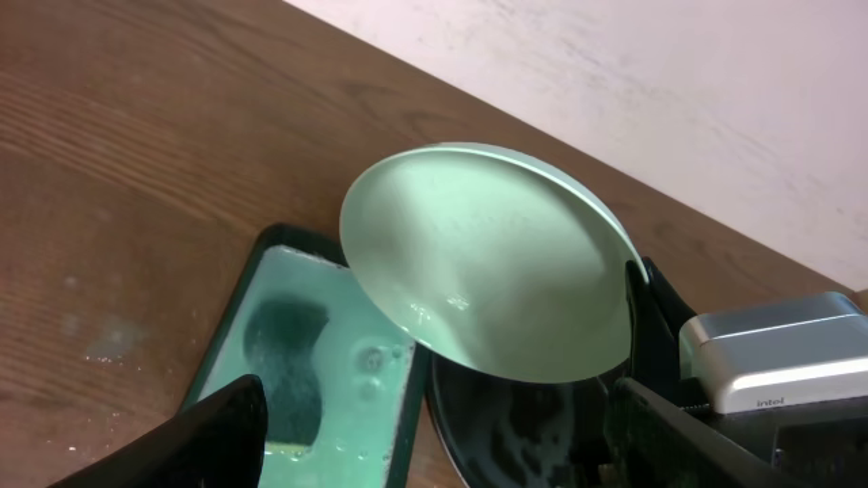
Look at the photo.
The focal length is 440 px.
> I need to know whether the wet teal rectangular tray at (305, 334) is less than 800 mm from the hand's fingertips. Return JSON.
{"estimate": true}
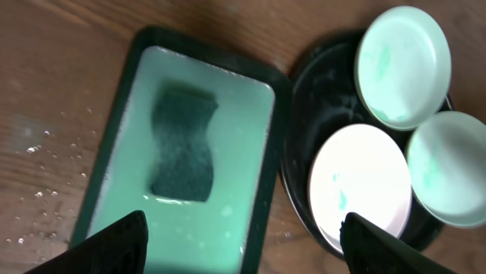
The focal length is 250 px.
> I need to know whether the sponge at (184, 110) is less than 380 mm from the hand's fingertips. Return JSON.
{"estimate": true}
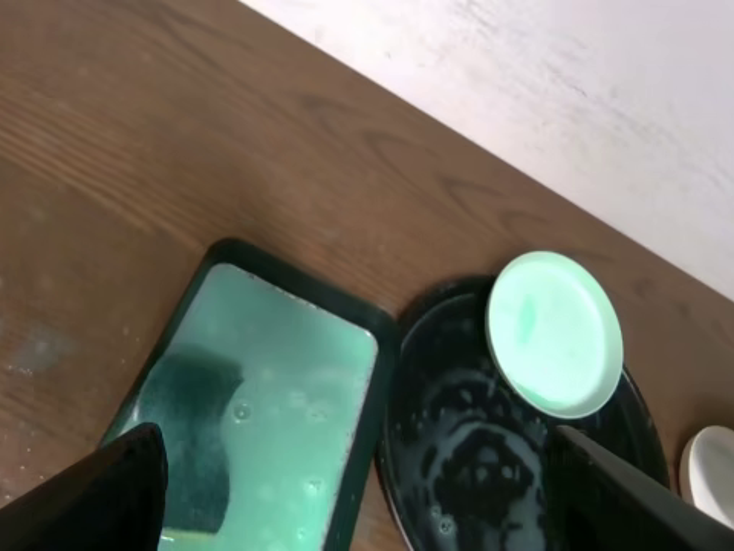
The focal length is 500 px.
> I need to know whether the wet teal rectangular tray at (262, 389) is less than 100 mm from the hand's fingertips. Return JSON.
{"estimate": false}
